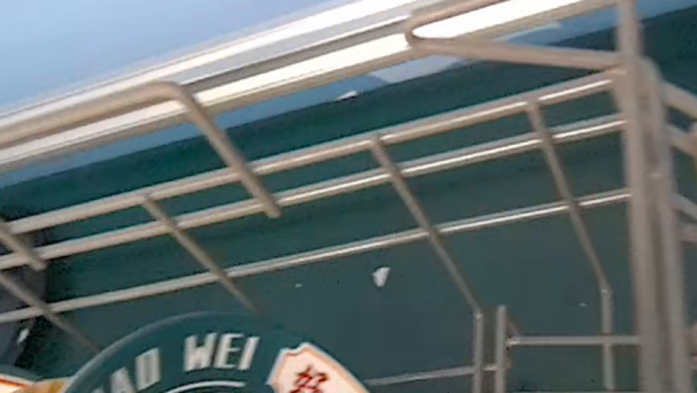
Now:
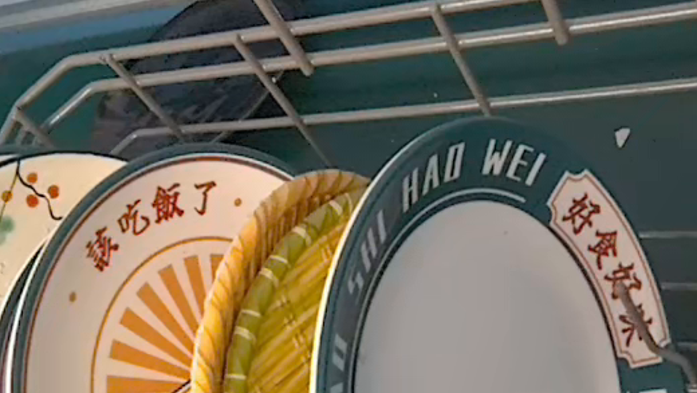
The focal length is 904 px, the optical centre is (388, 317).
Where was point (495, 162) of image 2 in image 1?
[199, 357]
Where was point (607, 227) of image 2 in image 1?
[339, 392]
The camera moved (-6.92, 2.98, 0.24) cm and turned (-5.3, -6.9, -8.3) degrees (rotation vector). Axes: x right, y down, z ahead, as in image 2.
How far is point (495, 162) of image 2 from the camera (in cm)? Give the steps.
Match in image 1: (199, 357)
Lens distortion: small, but non-square pixels can throw off triangulation
Estimated depth ≈ 32.3 cm
